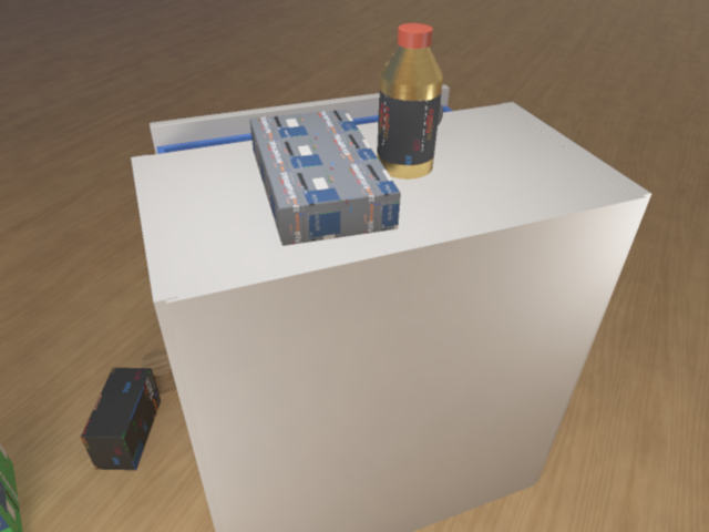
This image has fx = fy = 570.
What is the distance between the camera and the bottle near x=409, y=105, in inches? 20.1 inches.
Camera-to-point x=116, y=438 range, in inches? 31.6 inches.
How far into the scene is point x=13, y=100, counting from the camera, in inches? 76.7 inches.
